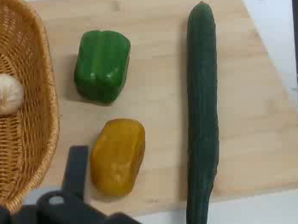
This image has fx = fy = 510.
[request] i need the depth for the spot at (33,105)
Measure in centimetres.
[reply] 61.8
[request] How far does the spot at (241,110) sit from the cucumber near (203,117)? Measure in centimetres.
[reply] 7.5
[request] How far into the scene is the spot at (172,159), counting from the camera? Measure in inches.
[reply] 24.0
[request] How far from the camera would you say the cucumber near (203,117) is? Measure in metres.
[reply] 0.608
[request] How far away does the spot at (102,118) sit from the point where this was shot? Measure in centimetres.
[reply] 63.6
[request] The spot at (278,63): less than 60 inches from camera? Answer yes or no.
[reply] Yes.
